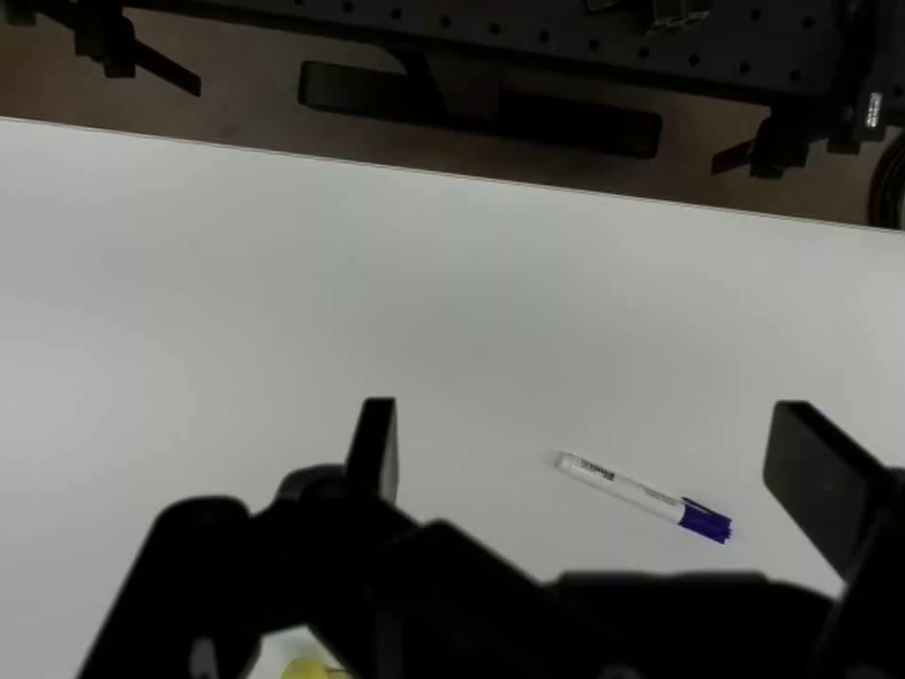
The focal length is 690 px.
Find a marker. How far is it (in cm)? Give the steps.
Position in the image: (668, 507)
Edge pixels: (559, 457), (731, 533)
Size in pixels = √((731 − 559)² + (533 − 457)²) = 188 px
Actual size ≈ 13.6 cm
Depth = focal length × actual size / size in pixels = 690 × 13.6 / 188 = 49.9 cm
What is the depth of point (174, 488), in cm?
53.0
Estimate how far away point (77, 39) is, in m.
0.494
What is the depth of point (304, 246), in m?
0.494
